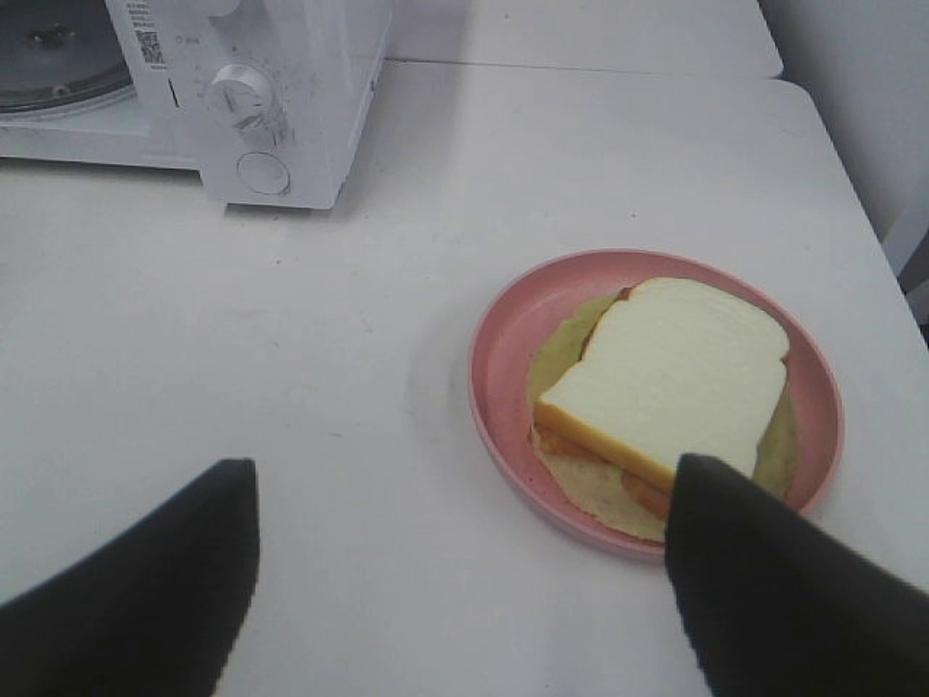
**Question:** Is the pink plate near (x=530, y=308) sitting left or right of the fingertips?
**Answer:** right

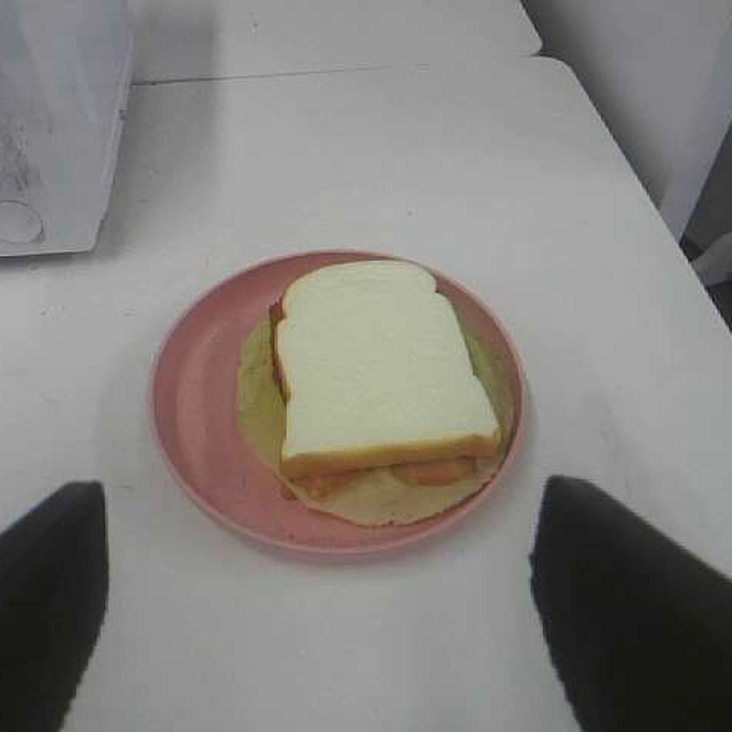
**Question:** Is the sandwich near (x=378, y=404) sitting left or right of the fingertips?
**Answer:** right

